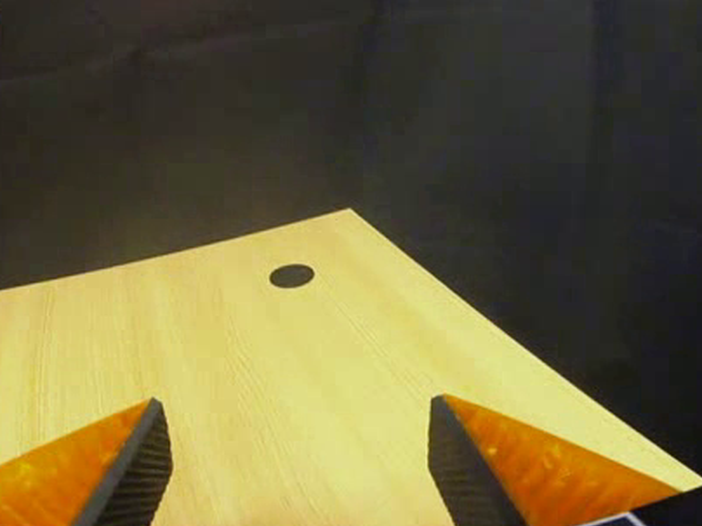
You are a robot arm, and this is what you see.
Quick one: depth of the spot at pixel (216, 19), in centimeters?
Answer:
55.4 centimeters
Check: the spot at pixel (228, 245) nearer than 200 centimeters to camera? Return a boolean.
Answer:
true
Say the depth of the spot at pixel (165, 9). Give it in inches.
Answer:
20.4 inches
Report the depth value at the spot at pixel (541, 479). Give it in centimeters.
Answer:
11.0 centimeters
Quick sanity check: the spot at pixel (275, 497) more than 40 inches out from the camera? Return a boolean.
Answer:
false
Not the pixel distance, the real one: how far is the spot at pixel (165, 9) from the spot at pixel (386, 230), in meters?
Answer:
0.497 meters
